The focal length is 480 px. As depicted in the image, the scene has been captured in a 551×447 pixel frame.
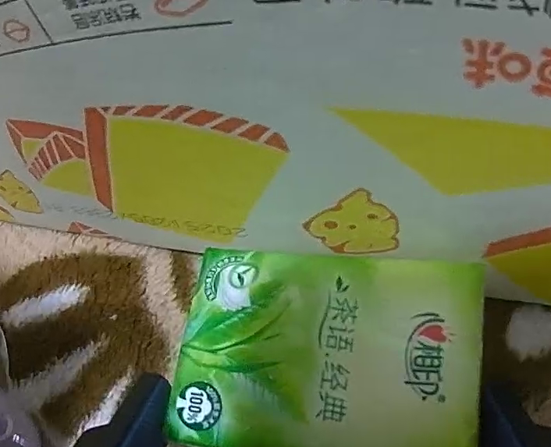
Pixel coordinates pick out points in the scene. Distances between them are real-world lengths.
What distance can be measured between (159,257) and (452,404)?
109 mm

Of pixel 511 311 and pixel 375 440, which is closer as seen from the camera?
pixel 375 440

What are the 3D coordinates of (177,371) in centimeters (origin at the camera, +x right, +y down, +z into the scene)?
(-2.4, 3.5, 11.1)

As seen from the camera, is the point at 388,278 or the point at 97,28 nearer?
the point at 97,28

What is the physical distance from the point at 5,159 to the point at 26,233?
59mm

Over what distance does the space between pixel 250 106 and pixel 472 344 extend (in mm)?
70

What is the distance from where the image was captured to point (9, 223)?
19.9cm

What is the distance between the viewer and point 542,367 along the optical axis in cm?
11.4

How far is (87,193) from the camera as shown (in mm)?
143

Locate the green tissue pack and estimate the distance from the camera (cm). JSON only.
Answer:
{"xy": [333, 361], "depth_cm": 10.2}

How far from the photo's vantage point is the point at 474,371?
9.6 centimetres

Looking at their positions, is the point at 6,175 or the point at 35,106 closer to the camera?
the point at 35,106

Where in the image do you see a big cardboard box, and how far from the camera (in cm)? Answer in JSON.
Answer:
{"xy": [325, 47], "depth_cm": 7.5}

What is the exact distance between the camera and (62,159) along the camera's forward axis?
13.0cm

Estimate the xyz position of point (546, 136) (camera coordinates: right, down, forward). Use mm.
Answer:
(47, -16, 75)

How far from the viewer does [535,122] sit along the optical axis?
0.240ft

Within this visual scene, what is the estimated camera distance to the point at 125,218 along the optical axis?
0.493ft

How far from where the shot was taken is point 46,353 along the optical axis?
0.156m

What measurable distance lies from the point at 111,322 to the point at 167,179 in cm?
6.2
